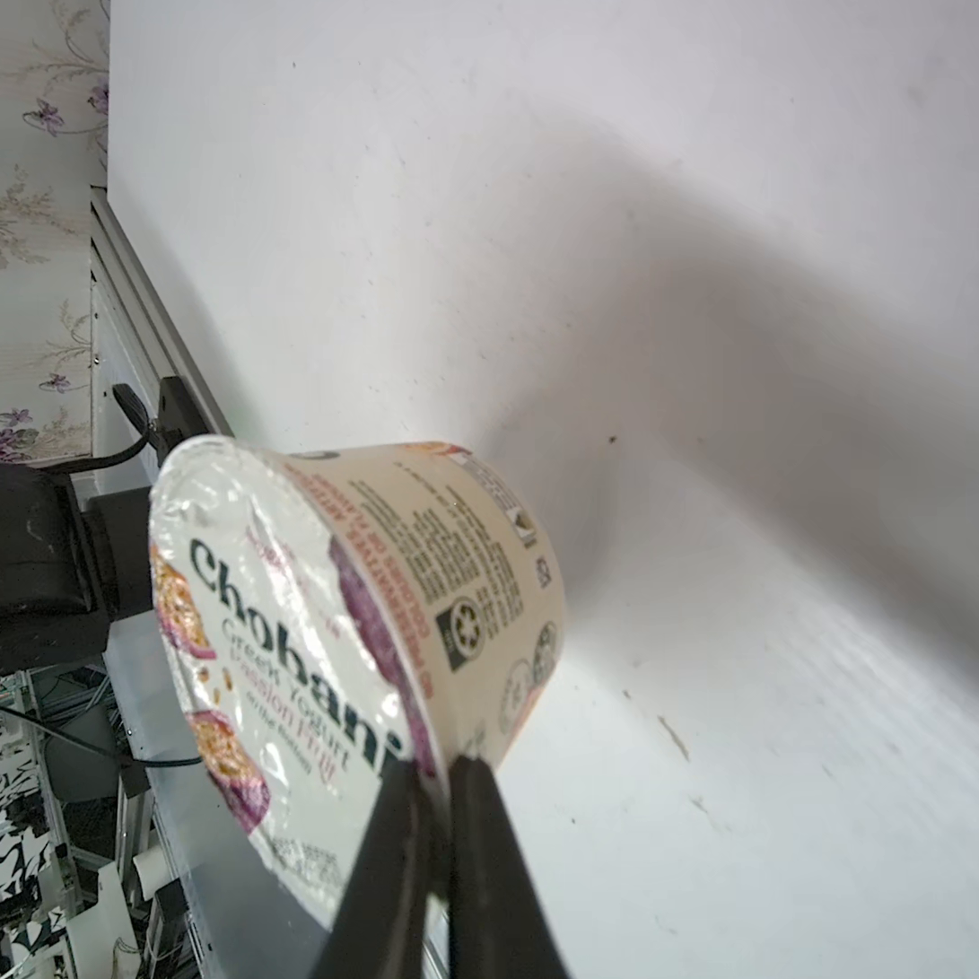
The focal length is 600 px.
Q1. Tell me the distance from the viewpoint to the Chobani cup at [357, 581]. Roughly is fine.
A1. approximately 9 centimeters

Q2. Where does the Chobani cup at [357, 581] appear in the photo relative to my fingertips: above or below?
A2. above

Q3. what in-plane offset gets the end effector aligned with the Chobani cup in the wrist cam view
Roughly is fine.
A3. left by 1 centimeter and up by 3 centimeters

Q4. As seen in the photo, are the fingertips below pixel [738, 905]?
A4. no

